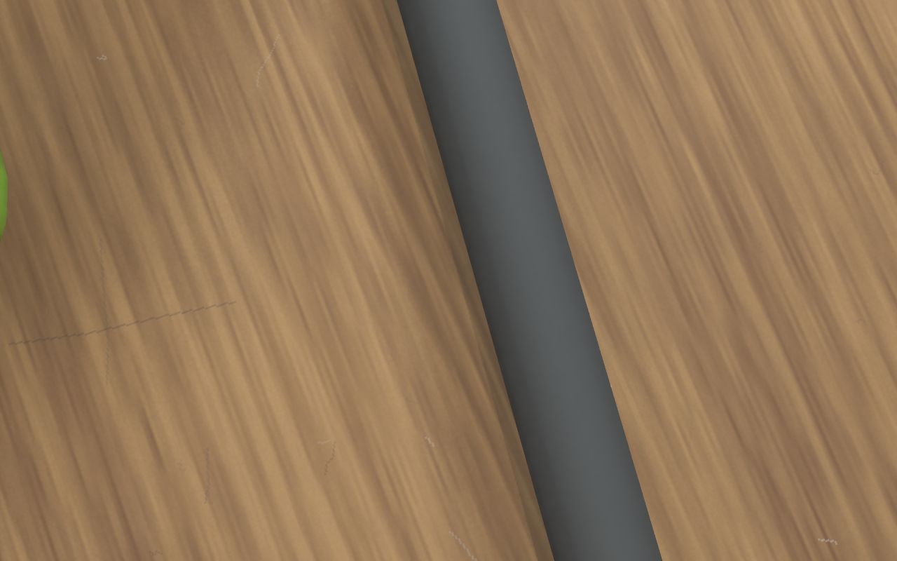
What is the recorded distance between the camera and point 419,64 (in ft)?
1.552

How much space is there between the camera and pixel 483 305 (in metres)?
0.459

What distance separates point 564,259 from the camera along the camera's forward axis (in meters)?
0.455

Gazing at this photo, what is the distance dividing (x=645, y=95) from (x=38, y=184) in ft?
0.525

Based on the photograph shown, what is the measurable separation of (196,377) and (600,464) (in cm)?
10.6

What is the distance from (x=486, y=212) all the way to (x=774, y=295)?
0.261 feet

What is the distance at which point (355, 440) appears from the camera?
1.521 ft

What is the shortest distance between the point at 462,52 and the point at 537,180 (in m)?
0.038

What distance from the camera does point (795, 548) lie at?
0.458 m

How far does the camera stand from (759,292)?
475 mm

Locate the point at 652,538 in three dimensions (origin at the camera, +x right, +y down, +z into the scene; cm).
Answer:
(4.8, 6.1, 43.9)

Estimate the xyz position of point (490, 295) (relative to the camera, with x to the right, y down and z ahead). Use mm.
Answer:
(10, 4, 454)

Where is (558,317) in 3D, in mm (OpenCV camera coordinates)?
(27, 9, 447)

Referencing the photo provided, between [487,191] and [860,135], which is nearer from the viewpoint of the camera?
[487,191]

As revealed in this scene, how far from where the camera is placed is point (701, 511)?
0.460 metres

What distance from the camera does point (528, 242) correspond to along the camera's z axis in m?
0.451

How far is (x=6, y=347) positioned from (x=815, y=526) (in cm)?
20.7

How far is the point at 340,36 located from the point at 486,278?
8.4cm

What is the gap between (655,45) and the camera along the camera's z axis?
49.3 cm
